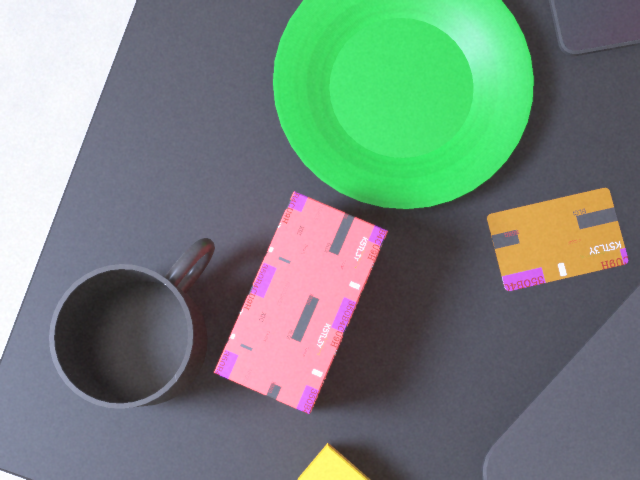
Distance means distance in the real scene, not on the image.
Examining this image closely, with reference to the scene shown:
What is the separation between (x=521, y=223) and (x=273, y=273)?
0.186 metres

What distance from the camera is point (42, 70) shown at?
138.3 centimetres

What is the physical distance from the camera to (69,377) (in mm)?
643

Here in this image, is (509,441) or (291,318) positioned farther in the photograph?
(509,441)

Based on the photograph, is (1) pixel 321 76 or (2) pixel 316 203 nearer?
(2) pixel 316 203

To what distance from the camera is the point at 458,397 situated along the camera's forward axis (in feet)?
2.341

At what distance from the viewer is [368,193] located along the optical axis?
0.714 m

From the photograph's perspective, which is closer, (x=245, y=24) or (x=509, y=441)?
(x=509, y=441)

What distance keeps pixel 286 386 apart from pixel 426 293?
0.440 ft

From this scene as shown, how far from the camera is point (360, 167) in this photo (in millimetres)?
724

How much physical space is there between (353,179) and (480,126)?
0.095 meters

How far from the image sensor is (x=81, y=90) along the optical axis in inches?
54.30

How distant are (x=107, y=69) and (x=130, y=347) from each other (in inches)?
29.27

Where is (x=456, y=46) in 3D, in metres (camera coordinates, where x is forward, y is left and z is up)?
(0.742, -0.094, 0.134)

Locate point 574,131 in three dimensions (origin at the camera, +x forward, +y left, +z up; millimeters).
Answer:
(738, -175, 75)

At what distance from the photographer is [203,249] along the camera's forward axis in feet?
2.180

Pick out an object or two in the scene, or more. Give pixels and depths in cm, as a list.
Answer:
- plate (403, 95): 73.8 cm
- box (301, 302): 64.7 cm

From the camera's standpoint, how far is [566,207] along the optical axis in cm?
73.0
